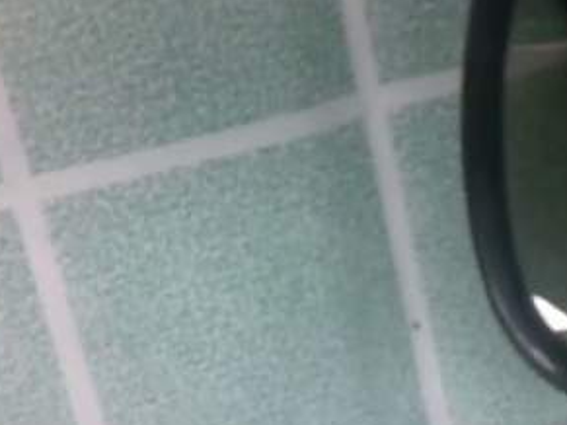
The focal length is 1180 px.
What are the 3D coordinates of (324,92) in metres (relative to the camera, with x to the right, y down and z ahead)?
(0.005, -0.014, 0.135)

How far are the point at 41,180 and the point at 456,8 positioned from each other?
0.05 m

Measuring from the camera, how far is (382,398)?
0.14 m

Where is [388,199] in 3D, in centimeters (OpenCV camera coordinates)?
(1.2, -0.2, 13.9)

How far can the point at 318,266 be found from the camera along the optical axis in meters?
0.14

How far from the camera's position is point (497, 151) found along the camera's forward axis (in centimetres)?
13.9

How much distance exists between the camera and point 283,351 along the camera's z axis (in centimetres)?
13.8

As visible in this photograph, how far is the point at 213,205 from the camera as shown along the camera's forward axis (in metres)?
0.13

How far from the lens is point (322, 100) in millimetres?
135

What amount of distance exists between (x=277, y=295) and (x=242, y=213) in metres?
0.01

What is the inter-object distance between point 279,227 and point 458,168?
2.3 centimetres

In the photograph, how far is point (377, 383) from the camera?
0.14 m

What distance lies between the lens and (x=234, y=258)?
0.14m

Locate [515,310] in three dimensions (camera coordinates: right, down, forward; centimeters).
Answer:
(2.8, 1.2, 14.1)

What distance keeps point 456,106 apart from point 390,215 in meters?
0.01

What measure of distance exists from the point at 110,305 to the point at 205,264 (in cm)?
1.2

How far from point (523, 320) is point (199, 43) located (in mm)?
50

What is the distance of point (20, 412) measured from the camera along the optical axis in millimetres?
132
